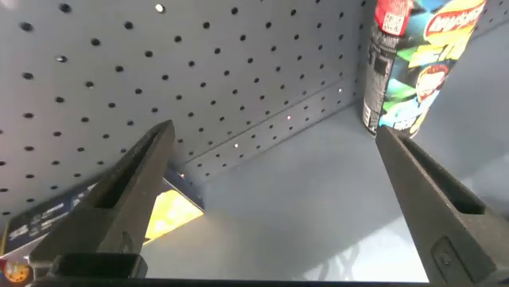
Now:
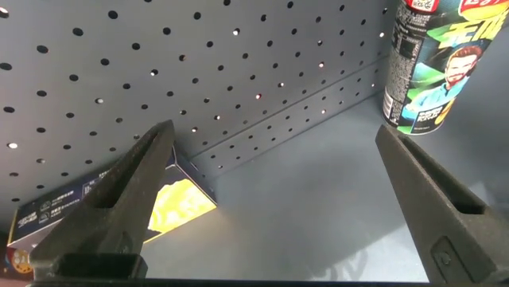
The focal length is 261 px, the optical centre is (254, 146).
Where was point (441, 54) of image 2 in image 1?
[411, 72]
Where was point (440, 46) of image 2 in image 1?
[409, 65]
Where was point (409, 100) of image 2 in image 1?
[385, 112]
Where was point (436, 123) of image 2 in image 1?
[411, 132]
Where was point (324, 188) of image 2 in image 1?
[305, 194]
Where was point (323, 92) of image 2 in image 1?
[305, 102]
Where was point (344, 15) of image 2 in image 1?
[322, 32]
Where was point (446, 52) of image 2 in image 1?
[416, 70]
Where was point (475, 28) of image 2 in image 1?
[441, 50]
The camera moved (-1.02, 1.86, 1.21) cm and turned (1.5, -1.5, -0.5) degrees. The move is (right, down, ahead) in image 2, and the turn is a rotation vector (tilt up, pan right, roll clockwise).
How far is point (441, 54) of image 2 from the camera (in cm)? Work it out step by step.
In image 1: (411, 72)
Lens distortion: small
Without the rotation = (411, 72) rotated by (-1.5, 1.5, 0.5) degrees = (420, 80)
Disparity in y = 80 - 54 = 26 px
Pixels from centre = 80 - 146 = -66 px
Depth = (focal length * move down - pixels from centre * move ahead) / disparity = (261 * 1.86 - (-66) * 1.21) / 26 = (485.46 - (-79.86)) / 26 = 565.32 / 26 = 21.7 cm
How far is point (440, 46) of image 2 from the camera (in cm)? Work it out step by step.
In image 1: (409, 65)
Lens distortion: small
Without the rotation = (409, 65) rotated by (-1.5, 1.5, 0.5) degrees = (418, 73)
Disparity in y = 73 - 46 = 27 px
Pixels from centre = 73 - 146 = -73 px
Depth = (focal length * move down - pixels from centre * move ahead) / disparity = (261 * 1.86 - (-73) * 1.21) / 27 = (485.46 - (-88.33)) / 27 = 573.79 / 27 = 21.3 cm
